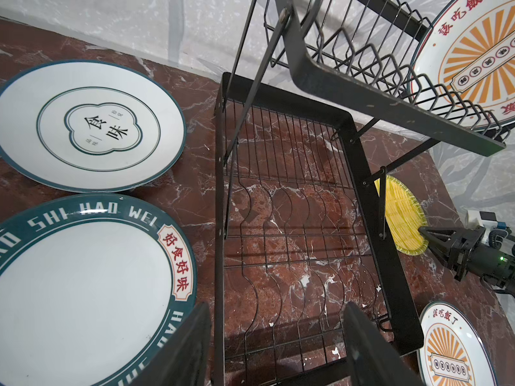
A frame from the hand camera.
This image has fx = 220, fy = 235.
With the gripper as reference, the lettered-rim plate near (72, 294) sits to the left.
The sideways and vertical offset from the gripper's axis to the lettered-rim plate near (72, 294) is 209 millimeters left and 96 millimeters down.
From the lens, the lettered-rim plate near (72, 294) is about 218 millimeters away.
